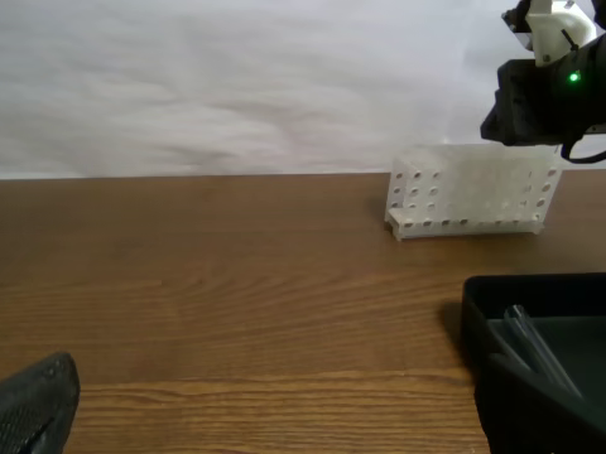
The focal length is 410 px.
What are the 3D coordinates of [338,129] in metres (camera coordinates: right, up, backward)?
(0.052, 0.144, -0.608)

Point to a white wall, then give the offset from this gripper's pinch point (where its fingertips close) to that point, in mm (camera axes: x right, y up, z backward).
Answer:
(196, 76), offset (-139, 241, -450)

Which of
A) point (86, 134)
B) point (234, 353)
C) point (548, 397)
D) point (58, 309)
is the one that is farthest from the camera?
point (86, 134)

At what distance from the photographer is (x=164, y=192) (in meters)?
0.573

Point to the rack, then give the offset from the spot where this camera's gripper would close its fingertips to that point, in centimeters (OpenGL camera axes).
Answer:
(472, 193), offset (19.3, 7.3, -36.7)

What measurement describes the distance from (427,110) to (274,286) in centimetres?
37.4

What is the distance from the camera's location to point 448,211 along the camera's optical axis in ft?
1.544

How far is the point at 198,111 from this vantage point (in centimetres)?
57.1

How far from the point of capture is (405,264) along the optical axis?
0.441 metres

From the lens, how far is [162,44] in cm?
52.1

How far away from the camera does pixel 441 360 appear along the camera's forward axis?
1.078 feet

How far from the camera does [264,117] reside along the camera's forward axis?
58.7 cm

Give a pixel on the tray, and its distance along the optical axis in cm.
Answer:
(586, 333), 36.0 cm

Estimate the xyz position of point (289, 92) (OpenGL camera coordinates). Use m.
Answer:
(-0.019, 0.188, -0.572)

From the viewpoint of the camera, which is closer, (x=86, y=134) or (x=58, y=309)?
(x=58, y=309)

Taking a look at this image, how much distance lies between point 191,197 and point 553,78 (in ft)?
1.394

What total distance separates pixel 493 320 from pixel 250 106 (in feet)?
1.332

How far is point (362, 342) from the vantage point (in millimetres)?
341

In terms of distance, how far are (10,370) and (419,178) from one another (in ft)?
1.358

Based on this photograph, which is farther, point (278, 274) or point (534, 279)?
point (278, 274)
